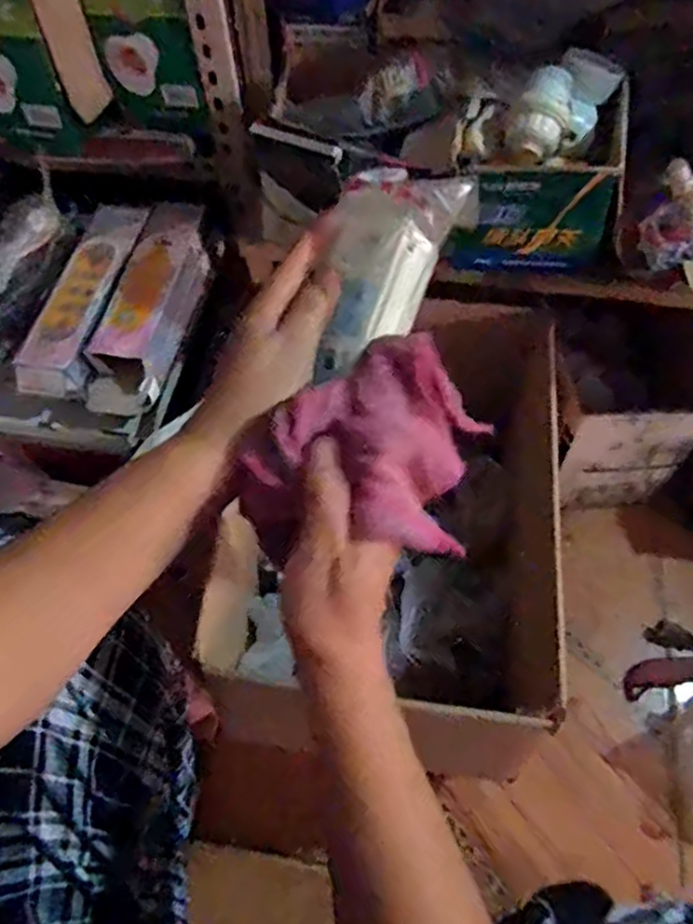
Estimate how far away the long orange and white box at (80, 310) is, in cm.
67.8
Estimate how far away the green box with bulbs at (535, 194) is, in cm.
60.8
